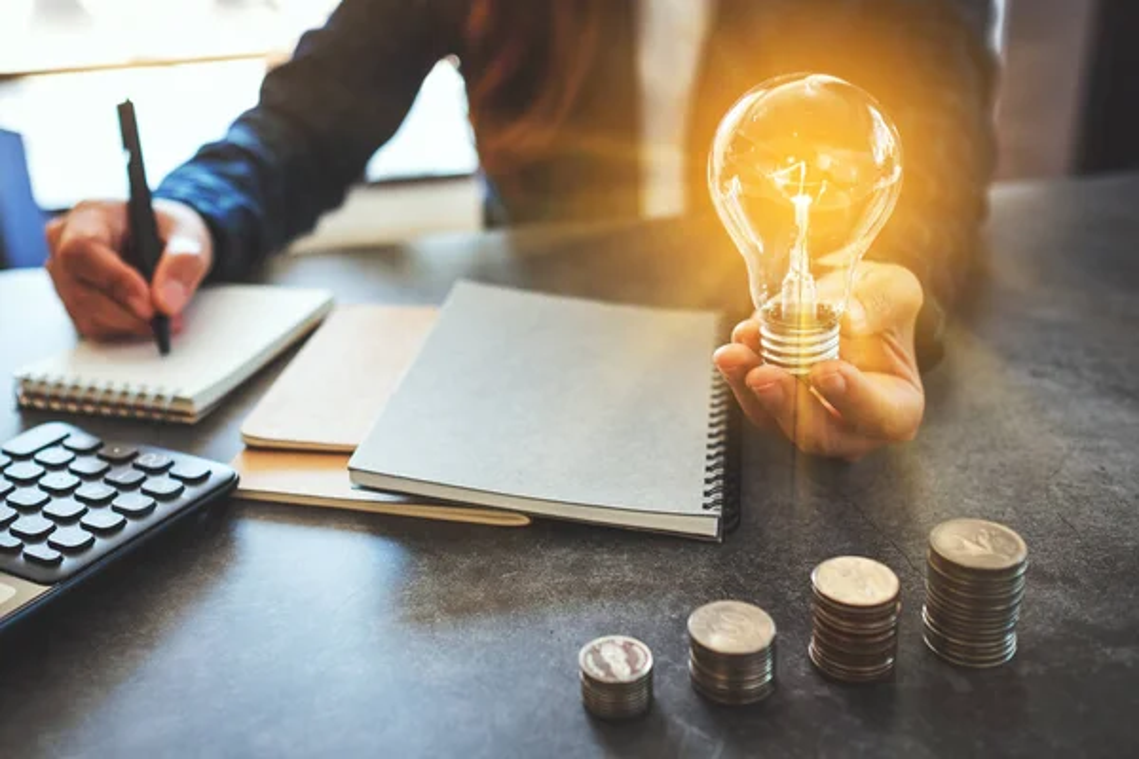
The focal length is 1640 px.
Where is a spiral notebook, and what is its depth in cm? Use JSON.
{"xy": [562, 416], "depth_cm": 61.7}
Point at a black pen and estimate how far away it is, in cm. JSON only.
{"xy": [143, 219], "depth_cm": 69.7}
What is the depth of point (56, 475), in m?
0.585
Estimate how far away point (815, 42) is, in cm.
84.6
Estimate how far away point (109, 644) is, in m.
0.529
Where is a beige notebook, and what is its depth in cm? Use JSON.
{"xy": [190, 361], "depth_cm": 68.5}
